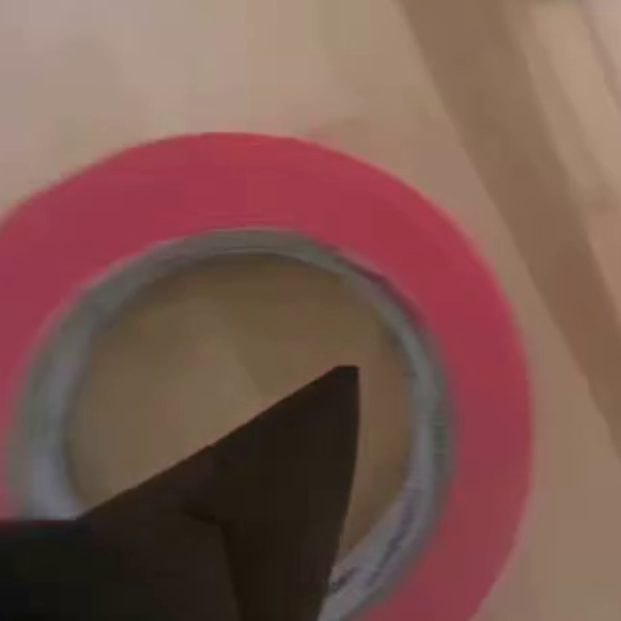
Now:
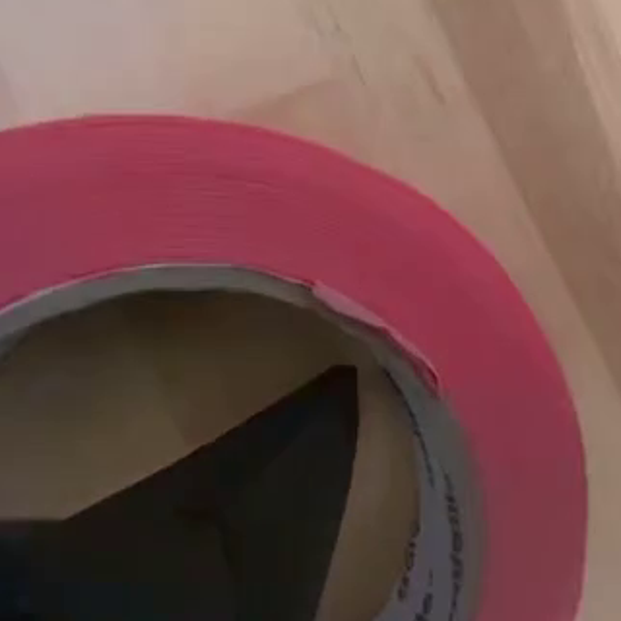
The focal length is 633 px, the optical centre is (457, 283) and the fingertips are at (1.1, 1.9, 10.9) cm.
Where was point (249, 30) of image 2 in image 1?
[298, 81]
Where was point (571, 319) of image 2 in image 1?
[534, 298]
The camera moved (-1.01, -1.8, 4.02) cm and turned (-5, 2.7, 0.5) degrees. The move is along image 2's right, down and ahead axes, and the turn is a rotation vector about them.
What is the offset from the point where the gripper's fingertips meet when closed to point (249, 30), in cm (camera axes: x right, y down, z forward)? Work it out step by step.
In image 1: (298, 81)
Lens distortion: small, but the point shifts too little to triangulate reliably
Estimated depth ~ 10.3 cm
Right of the camera = (x - centre x) * depth / focal length = (249 - 457) * 10.3 / 633 = -3.4 cm
Down from the camera = (y - centre y) * depth / focal length = (30 - 283) * 10.3 / 633 = -4.1 cm
From the fingertips = (right, down, depth) - fingertips = (-3.4, -4.1, 10.3) - (1.1, 1.9, 10.9) = (-4.5, -6.0, -0.6) cm
Between the fingers? no
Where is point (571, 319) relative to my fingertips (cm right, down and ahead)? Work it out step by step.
In image 1: (534, 298)
Lens distortion: small
Corrected for the turn = (534, 298) rotated by (5, -2.7, -0.5) degrees = (504, 242)
Shift in y = 242 - 319 = -77 px
Pixels from centre = 242 - 283 = -41 px
Depth = (focal length * move down - pixels from centre * move ahead) / shift = (633 * (-1.8) - (-41) * 4.02) / (-77) = (-1139.4 - (-164.82)) / (-77) = -974.58 / (-77) = 12.7 cm
Right of the camera = (x - centre x) * depth / focal length = (571 - 457) * 12.7 / 633 = 2.3 cm
Down from the camera = (y - centre y) * depth / focal length = (319 - 283) * 12.7 / 633 = 0.7 cm
From the fingertips = (right, down, depth) - fingertips = (2.3, 0.7, 12.7) - (1.1, 1.9, 10.9) = (1.2, -1.2, 1.8) cm
Between the fingers? no
